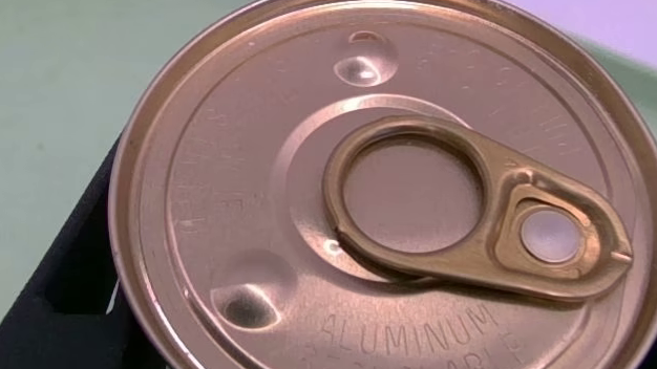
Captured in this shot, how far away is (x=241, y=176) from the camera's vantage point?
0.279ft

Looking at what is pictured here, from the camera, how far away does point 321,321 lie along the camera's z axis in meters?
0.077

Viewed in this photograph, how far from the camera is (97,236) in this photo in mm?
93

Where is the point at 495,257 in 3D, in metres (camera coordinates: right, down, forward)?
(0.019, 0.008, 0.079)

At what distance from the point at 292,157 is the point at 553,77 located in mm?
39

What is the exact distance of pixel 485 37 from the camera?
0.320 ft

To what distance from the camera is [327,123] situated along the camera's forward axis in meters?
0.089

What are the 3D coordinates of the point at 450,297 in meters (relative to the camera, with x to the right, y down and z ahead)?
(0.014, 0.013, 0.079)

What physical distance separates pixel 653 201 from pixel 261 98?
0.168 ft

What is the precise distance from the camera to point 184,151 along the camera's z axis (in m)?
0.087

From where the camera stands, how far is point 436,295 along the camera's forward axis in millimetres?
79

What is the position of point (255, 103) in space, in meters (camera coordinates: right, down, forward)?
(-0.010, -0.011, 0.090)

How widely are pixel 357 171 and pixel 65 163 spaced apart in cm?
13.3

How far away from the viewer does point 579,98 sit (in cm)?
9.4

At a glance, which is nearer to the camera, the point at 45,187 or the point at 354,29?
the point at 354,29

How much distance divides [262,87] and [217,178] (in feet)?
0.049

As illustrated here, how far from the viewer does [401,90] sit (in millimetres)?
92

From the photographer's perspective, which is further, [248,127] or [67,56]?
[67,56]

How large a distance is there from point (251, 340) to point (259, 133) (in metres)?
0.027

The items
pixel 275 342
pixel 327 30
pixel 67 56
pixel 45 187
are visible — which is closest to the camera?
pixel 275 342

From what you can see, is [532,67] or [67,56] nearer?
[532,67]

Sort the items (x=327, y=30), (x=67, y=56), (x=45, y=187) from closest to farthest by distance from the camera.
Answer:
(x=327, y=30)
(x=45, y=187)
(x=67, y=56)
